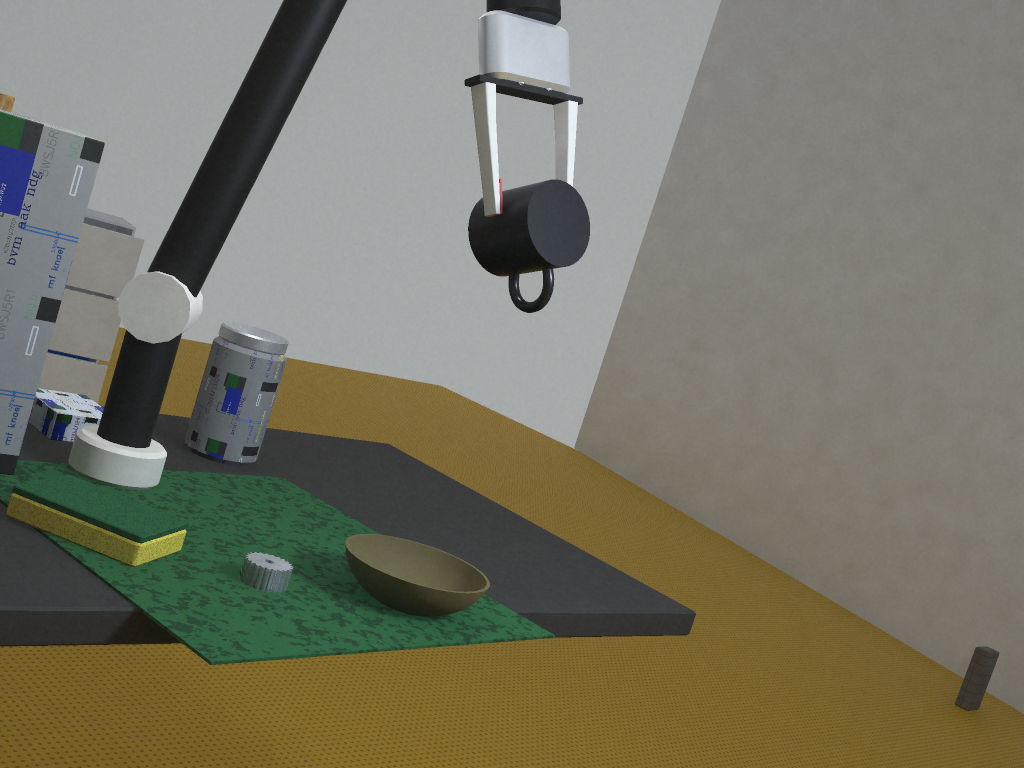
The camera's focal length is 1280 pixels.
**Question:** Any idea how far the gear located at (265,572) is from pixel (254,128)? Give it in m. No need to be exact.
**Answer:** about 0.4 m

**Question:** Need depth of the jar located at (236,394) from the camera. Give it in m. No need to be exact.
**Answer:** about 1.3 m

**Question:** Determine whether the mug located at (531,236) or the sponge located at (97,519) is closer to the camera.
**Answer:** the sponge

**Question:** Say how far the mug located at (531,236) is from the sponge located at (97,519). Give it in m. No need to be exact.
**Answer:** about 0.4 m

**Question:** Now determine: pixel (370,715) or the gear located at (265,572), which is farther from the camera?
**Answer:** pixel (370,715)

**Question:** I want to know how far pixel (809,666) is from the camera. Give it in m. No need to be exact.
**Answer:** about 3.9 m

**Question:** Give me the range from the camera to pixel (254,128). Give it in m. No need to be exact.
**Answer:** about 1.1 m

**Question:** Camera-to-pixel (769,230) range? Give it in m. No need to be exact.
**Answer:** about 5.8 m

